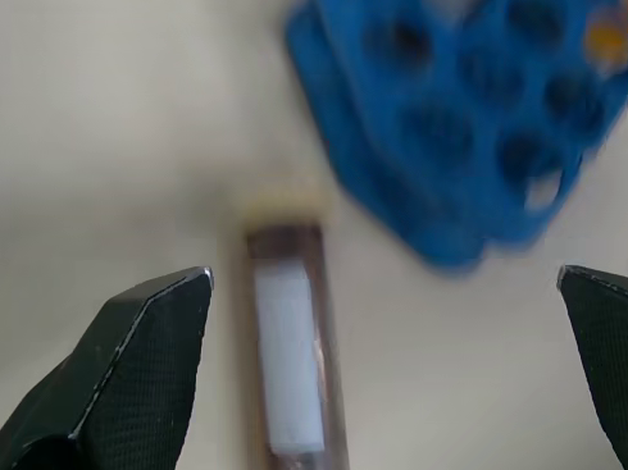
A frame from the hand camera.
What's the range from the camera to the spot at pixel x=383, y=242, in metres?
0.195 m.
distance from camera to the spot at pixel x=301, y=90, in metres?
0.200 m.
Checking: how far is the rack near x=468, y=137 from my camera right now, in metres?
0.167 m.
